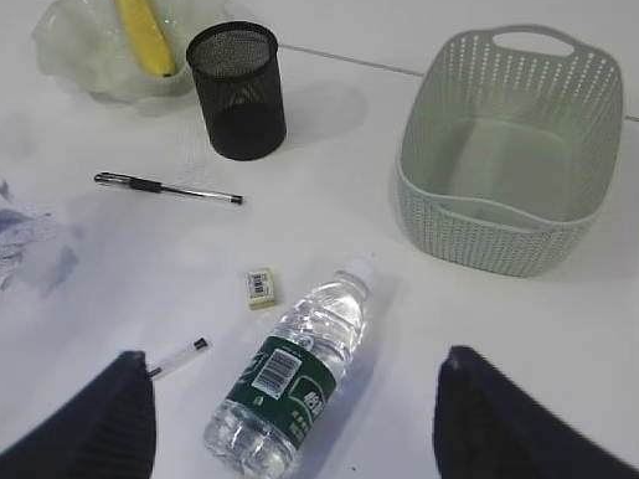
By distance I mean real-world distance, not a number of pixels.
(1) Please estimate how far point (558, 329) lies from point (323, 66). Answer in a sentence.
Solution: From point (558, 329) to point (323, 66) it is 38.5 centimetres.
(2) Need depth of point (488, 150) from the camera. Answer in a sentence.
Solution: The distance between the lens and point (488, 150) is 59.1 centimetres.
(3) Let me know the depth of point (113, 6). Answer in a sentence.
Solution: From the viewpoint of this photo, point (113, 6) is 73.7 centimetres away.
(4) How far is point (545, 362) from where the picture was taken? Answer in a sentence.
Solution: Relative to the camera, point (545, 362) sits at a depth of 46.0 centimetres.
(5) What's the depth to point (558, 329)? Answer in a sentence.
Solution: Relative to the camera, point (558, 329) sits at a depth of 47.6 centimetres.
(6) camera to point (323, 66) distance pls
Answer in a sentence.
Solution: The distance from the camera to point (323, 66) comes out to 69.1 centimetres.
(7) I want to know how far point (624, 68) is from the camera. Answer in a sentence.
Solution: Point (624, 68) has a depth from the camera of 64.8 centimetres.
